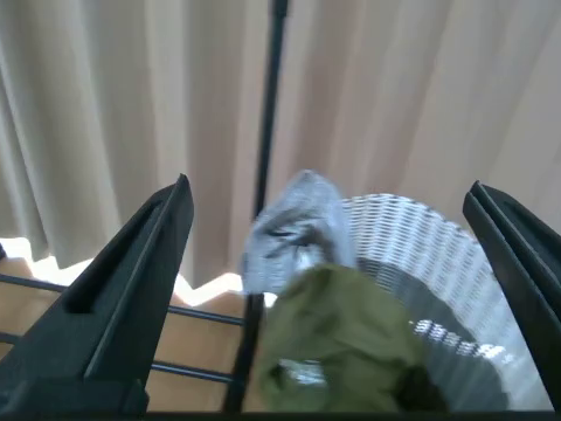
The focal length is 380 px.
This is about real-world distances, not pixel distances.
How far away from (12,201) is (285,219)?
77.4 cm

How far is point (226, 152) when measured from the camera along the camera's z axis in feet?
2.736

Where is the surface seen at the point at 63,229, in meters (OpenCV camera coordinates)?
(-0.524, 0.047, 0.947)

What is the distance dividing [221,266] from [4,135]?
0.562 meters

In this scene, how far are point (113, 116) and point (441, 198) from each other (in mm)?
721

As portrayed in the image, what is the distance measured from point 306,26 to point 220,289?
65.0 cm

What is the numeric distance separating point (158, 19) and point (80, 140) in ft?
1.048

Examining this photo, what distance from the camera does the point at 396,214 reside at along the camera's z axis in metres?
0.698

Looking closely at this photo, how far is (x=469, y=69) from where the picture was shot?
675mm

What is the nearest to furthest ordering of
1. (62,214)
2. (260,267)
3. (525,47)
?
(260,267) < (525,47) < (62,214)

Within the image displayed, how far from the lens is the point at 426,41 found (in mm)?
659

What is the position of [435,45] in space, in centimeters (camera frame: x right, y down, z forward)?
(27.6, -29.5, 66.0)

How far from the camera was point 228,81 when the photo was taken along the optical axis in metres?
0.745

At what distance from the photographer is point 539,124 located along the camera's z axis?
2.354 feet

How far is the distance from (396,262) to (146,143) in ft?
1.854

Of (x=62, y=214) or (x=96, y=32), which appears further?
(x=62, y=214)

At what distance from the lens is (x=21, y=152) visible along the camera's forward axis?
0.853 metres

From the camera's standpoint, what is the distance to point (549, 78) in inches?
26.23

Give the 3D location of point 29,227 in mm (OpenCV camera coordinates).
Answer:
(-618, 42, 968)

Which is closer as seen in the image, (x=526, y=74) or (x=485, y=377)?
(x=485, y=377)

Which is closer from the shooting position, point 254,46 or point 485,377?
point 485,377

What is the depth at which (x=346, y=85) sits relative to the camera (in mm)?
721

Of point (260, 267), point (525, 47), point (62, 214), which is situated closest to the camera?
point (260, 267)
